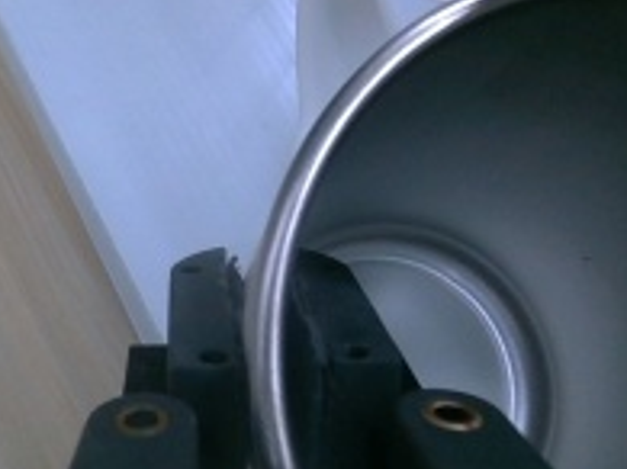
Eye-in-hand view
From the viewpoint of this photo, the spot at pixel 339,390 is 0.077 m away.
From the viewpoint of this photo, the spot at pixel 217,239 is 0.205 m away.
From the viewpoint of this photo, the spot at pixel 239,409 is 0.078 m away.
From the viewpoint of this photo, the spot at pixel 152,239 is 0.193 m away.
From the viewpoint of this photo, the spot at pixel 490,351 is 0.175 m away.
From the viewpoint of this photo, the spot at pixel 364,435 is 0.078 m away.
